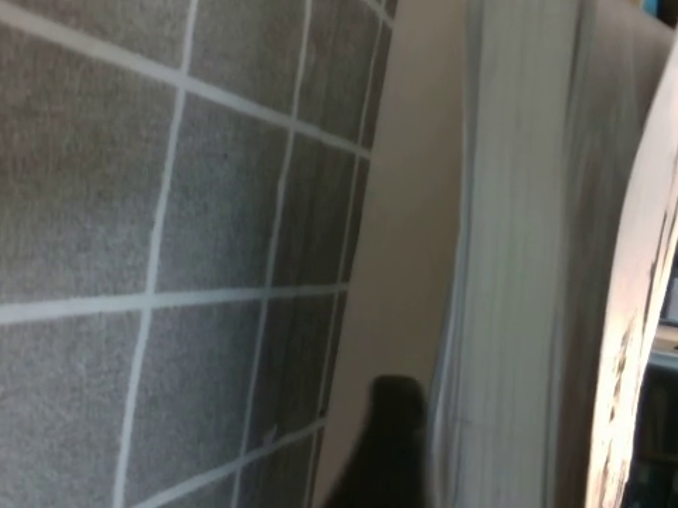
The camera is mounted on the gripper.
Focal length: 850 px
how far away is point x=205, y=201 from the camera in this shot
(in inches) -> 7.0 inches
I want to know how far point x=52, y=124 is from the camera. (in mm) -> 132 millimeters
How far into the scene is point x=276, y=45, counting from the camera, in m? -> 0.198 meters
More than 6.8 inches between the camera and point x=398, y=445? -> Nope
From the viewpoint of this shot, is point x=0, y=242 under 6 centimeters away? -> Nope
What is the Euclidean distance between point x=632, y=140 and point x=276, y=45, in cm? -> 8.3 centimeters
